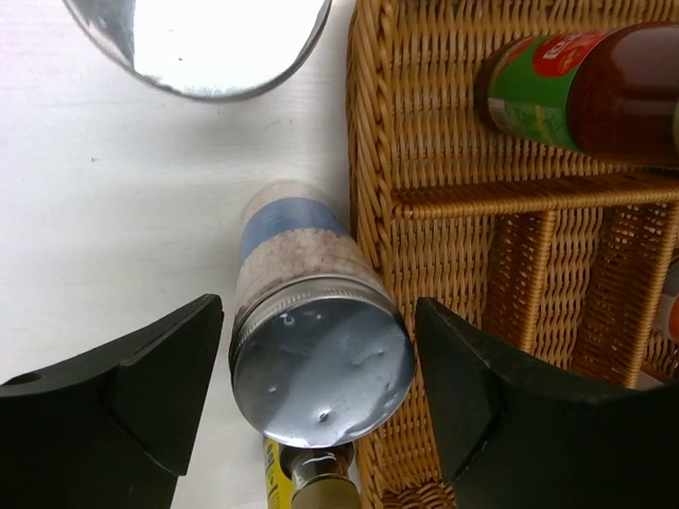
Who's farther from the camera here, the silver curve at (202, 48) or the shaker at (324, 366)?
the shaker
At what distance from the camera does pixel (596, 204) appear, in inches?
9 in
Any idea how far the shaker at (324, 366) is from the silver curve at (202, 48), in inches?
3 in
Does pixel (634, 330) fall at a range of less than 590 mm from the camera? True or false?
true
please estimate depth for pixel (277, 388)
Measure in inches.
5 in
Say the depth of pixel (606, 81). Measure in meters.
0.15 m
